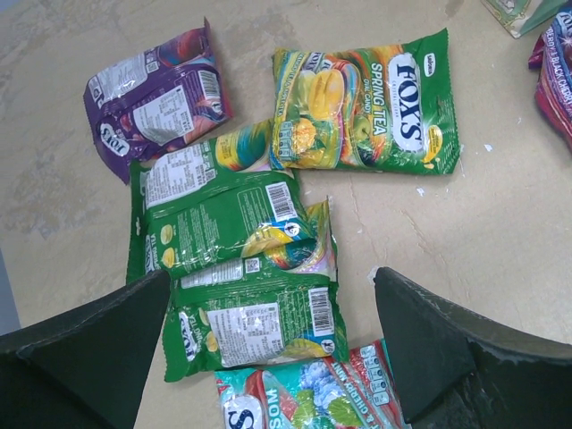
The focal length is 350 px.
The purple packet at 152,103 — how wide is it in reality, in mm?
148
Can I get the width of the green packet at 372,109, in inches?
6.1
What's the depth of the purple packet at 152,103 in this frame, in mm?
344
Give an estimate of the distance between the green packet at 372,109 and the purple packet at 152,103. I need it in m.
0.214
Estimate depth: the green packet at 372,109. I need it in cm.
30.0
